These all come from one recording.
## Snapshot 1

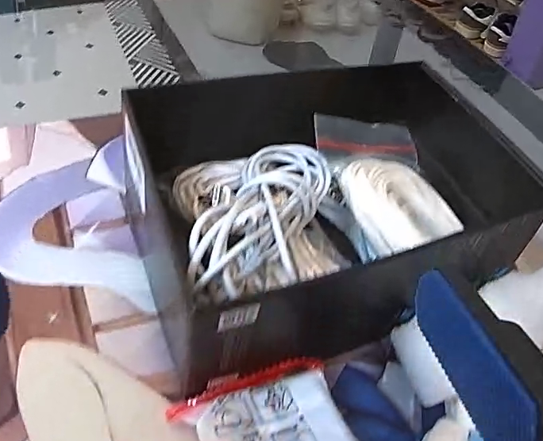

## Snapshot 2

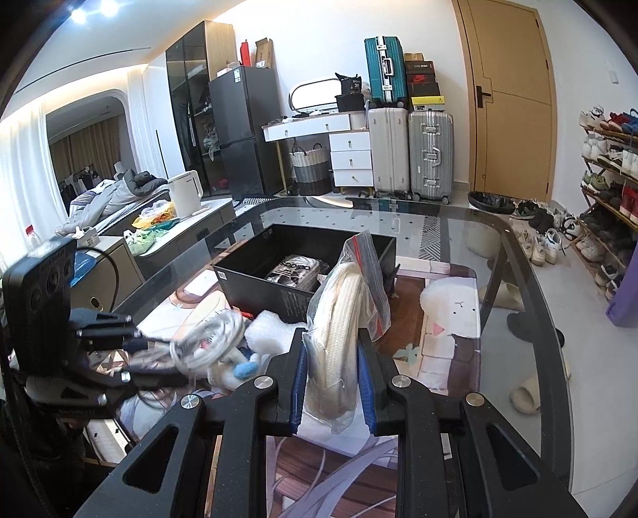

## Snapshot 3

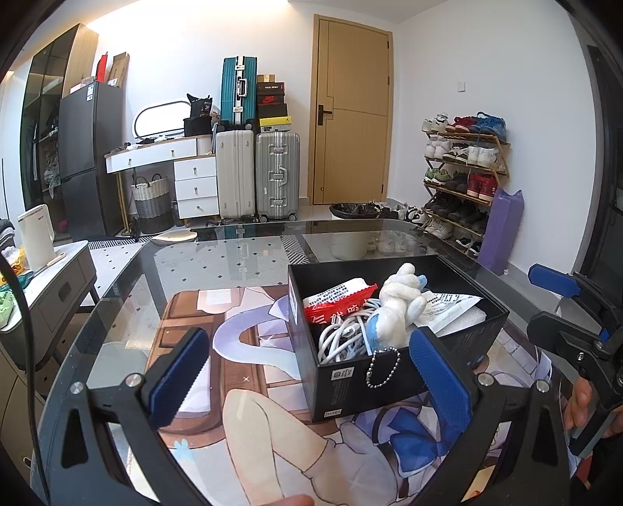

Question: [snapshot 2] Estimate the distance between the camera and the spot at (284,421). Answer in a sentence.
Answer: The spot at (284,421) has a depth from the camera of 6.4 cm.

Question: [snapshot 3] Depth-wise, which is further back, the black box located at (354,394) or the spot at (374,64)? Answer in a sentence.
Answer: Of the black box located at (354,394) and the spot at (374,64), the one farther from the camera is the spot at (374,64).

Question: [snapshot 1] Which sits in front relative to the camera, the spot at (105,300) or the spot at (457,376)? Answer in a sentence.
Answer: Between the spot at (105,300) and the spot at (457,376), the one closer to the camera is the spot at (457,376).

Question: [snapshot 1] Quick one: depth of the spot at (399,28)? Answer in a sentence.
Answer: The spot at (399,28) lies at roughly 49.7 cm from the camera.

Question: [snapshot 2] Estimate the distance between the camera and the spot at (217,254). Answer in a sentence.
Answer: The depth of the spot at (217,254) is 46.4 cm.

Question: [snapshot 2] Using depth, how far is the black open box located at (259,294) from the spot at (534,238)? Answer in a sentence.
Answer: The vector from the black open box located at (259,294) to the spot at (534,238) has a length of 142.0 cm.

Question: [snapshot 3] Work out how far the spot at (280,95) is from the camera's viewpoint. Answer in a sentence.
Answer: The depth of the spot at (280,95) is 162.1 cm.

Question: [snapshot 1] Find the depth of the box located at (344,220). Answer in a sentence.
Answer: The z-distance from the camera to the box located at (344,220) is 24.0 cm.

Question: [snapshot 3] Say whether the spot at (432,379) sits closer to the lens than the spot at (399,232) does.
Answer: yes

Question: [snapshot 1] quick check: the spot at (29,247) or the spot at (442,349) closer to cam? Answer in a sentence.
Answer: Measured from the camera, the closer of the spot at (29,247) and the spot at (442,349) is the spot at (442,349).

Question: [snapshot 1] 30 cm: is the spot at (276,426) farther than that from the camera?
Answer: no

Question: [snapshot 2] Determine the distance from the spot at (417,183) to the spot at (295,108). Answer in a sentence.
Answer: The distance from the spot at (417,183) to the spot at (295,108) is 144.9 cm.

